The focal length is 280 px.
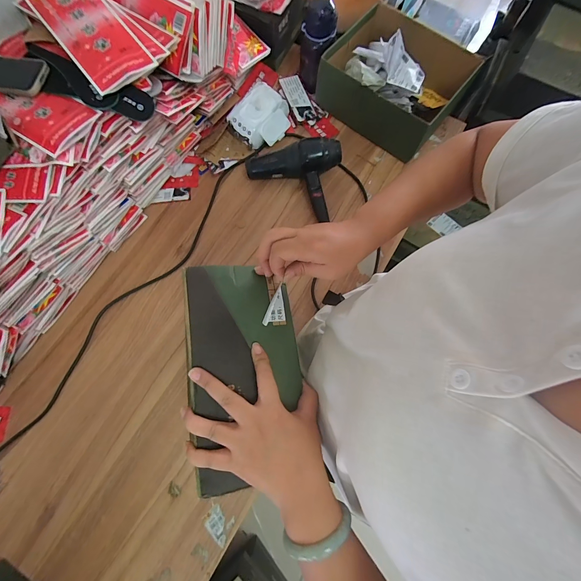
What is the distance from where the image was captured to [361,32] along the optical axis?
71.4cm

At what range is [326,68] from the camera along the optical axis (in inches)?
26.44

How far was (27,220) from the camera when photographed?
0.490 metres

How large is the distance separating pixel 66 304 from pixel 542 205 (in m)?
0.846

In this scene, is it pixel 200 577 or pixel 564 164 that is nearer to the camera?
pixel 564 164

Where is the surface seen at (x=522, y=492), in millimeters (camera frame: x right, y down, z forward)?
(113, 98, 135)

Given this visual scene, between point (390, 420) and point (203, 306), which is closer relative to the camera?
point (390, 420)

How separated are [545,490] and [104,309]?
768 mm

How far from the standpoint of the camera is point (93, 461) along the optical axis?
0.563 meters

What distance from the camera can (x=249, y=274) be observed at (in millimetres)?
366

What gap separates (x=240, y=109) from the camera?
70.5 centimetres

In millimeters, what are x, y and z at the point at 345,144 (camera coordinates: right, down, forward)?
(150, -403, 762)

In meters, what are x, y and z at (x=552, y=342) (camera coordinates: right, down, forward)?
(0.139, 0.028, 0.148)

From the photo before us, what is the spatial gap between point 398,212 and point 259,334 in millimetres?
222

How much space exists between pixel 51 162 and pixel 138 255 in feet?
0.793

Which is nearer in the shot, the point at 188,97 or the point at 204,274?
the point at 204,274

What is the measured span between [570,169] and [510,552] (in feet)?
0.787

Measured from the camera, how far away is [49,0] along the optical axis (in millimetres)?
519

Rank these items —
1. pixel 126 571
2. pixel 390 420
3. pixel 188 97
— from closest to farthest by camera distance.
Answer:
pixel 390 420
pixel 126 571
pixel 188 97

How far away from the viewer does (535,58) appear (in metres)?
0.639

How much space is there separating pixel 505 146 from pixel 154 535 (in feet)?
2.727

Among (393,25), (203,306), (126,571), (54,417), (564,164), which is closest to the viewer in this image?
(564,164)

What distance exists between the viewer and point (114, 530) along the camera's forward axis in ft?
1.743
